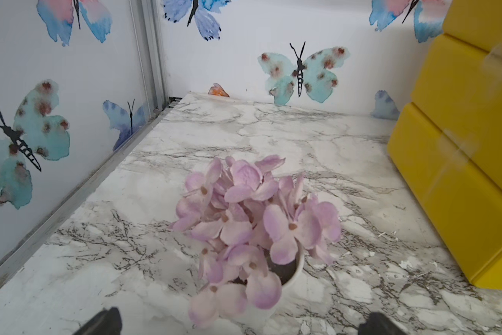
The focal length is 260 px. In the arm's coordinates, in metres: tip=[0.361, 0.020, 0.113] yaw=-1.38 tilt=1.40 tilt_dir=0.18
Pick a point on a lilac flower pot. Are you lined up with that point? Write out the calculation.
Lilac flower pot: pixel (258, 236)
Where the gripper would land, going straight down: below the picture
Error right in the picture ≈ 0.011 m
Error up in the picture ≈ 0.040 m
Picture right, in the arm's axes = (cos(yaw), sin(yaw)) = (cos(-1.38), sin(-1.38)) = (0.190, -0.982)
Picture up, in the arm's axes = (-sin(yaw), cos(yaw)) = (0.982, 0.190)
Move = error right · picture right + error up · picture up = 0.011 · (0.190, -0.982) + 0.040 · (0.982, 0.190) = (0.041, -0.003) m
New position = tip + move = (0.361, 0.020) + (0.041, -0.003) = (0.402, 0.017) m
Length of the move = √(0.041² + (-0.003)²) = 0.041 m
Lined up (within 0.02 m)? 0.041 ≥ 0.02, so no
